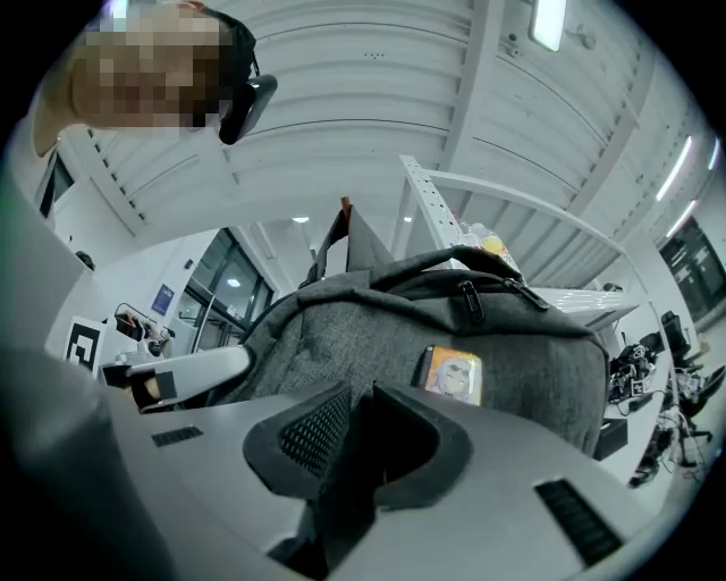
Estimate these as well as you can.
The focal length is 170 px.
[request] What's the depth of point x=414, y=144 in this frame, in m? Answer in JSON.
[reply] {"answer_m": 1.04}
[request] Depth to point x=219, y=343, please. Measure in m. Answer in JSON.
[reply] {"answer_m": 3.40}
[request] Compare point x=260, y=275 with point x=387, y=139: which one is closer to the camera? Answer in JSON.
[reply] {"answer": "point x=387, y=139"}
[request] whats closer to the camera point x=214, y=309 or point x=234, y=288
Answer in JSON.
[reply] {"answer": "point x=214, y=309"}
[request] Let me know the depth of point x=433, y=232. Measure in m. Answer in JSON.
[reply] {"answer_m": 0.26}
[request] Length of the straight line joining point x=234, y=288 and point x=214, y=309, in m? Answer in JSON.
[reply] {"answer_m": 0.74}
